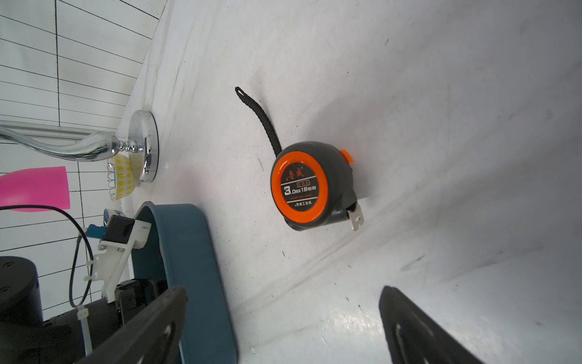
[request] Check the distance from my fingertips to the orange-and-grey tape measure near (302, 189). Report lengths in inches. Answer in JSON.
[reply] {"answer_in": 2.4}
